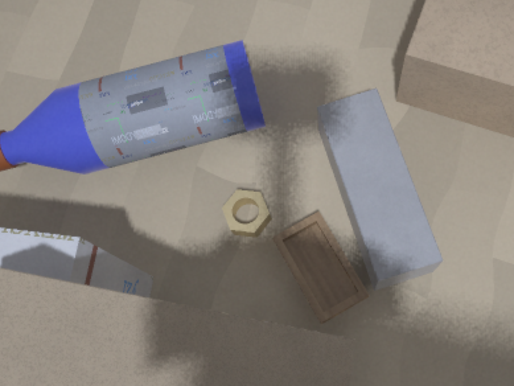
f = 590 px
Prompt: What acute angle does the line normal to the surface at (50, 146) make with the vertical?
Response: 47°

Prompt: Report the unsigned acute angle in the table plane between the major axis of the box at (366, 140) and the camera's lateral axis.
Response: 74°

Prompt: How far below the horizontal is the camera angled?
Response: 71°

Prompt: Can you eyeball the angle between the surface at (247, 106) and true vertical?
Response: 36°

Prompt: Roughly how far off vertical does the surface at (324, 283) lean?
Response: 90°

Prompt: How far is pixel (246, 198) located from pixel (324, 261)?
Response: 0.08 m

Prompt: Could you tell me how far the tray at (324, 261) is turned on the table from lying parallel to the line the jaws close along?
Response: 60°

